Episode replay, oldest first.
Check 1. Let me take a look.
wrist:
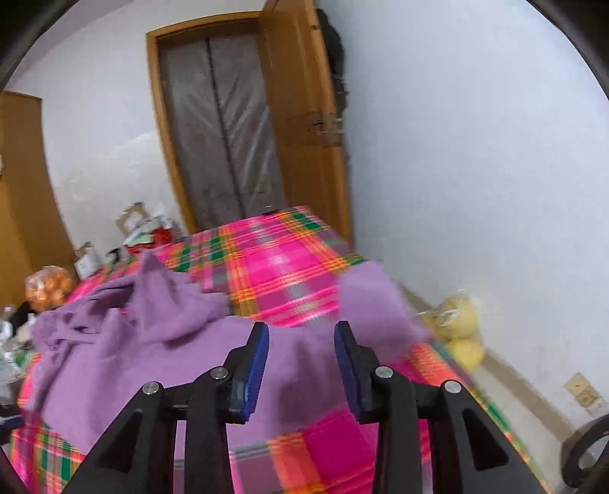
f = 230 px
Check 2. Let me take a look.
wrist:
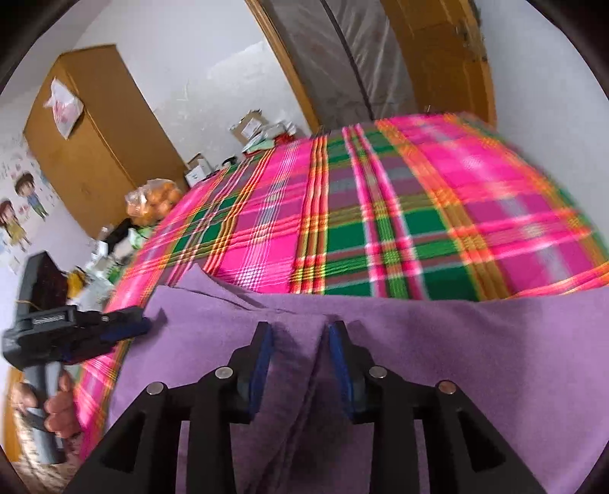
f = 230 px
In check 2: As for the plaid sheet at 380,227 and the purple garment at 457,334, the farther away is the plaid sheet.
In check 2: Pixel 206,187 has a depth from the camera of 531 mm.
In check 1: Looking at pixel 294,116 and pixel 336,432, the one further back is pixel 294,116.
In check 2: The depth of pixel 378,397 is 67 mm.
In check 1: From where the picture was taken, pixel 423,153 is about 729 mm away.
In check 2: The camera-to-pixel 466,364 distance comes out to 89 mm.
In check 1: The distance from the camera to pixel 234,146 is 1608 mm.
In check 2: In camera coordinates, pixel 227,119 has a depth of 1263 mm.
